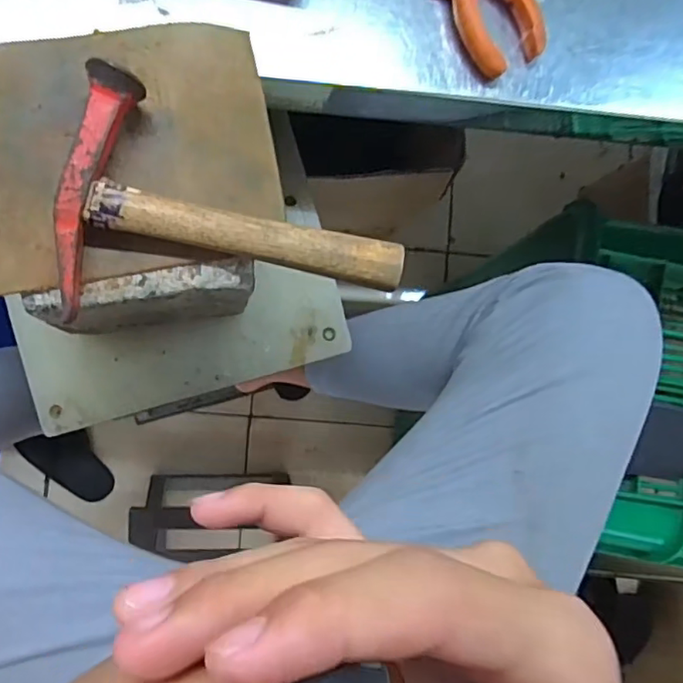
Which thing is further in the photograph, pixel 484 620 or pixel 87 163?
pixel 87 163

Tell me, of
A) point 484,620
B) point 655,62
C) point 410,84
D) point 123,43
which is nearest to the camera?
point 484,620

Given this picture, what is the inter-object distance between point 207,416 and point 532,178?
90.8cm

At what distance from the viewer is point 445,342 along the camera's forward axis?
55.9cm

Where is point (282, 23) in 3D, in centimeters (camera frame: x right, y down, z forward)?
(-4.5, -22.0, 41.3)

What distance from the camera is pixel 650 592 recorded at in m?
1.123

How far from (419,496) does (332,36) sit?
33.5 centimetres

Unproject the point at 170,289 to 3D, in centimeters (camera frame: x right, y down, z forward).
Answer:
(-10.9, -3.2, 34.7)

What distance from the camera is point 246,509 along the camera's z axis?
171 mm

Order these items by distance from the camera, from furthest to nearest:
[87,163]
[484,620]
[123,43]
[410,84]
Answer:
[410,84], [123,43], [87,163], [484,620]

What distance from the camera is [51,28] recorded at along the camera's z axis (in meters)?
0.382

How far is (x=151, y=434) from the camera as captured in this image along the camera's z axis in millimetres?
1094

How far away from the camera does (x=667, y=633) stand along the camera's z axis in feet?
3.650

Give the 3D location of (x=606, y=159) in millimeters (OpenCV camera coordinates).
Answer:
(565, -394, 1410)

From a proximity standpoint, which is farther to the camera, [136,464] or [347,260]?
[136,464]

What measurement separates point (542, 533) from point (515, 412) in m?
0.084

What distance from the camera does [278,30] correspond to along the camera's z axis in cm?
41.1

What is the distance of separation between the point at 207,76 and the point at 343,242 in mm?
138

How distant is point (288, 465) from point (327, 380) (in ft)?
1.831

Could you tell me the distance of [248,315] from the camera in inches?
19.56

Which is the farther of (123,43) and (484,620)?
(123,43)

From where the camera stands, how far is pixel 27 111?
0.332m

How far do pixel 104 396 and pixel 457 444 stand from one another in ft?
0.957
